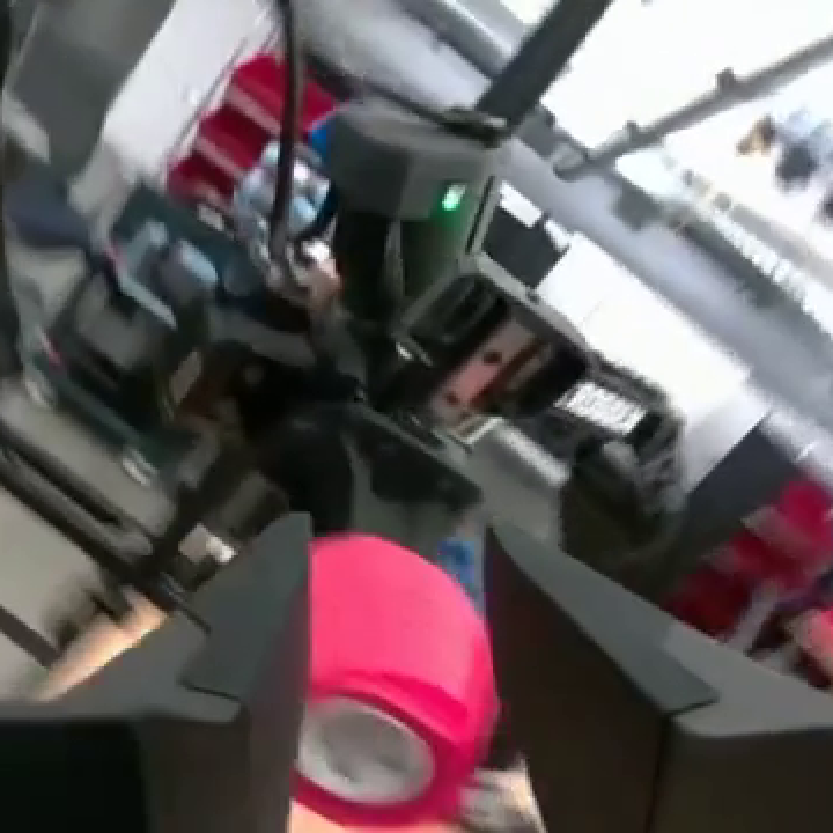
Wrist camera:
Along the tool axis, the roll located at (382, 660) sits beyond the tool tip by 3.5 centimetres.
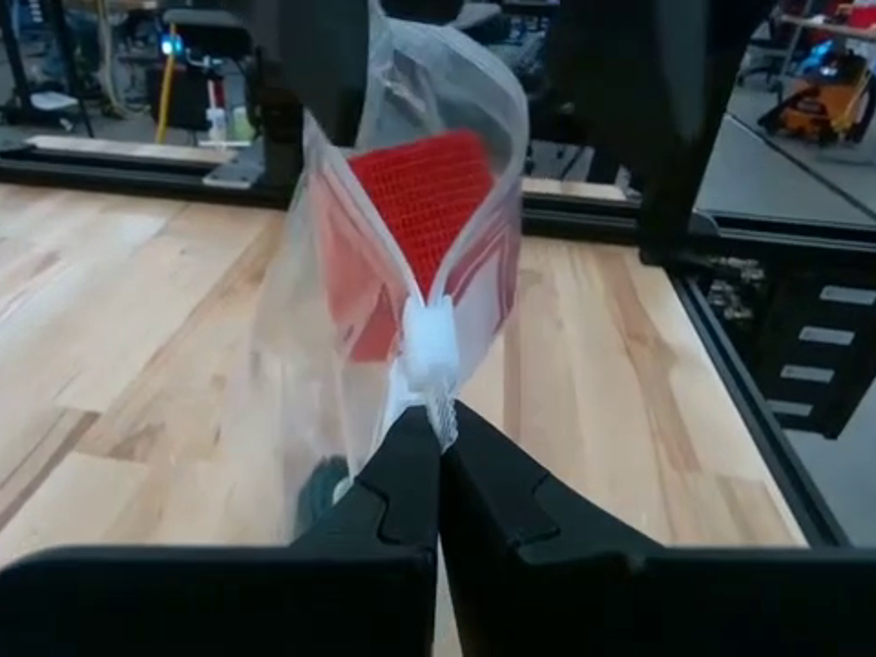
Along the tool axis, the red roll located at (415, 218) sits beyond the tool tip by 3.3 centimetres.
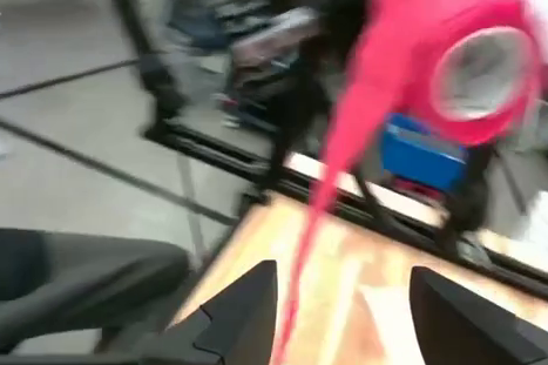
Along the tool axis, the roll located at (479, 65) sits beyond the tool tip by 3.4 centimetres.
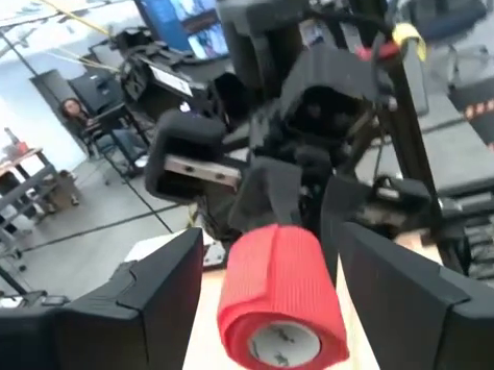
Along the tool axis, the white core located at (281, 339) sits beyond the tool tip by 1.2 centimetres.
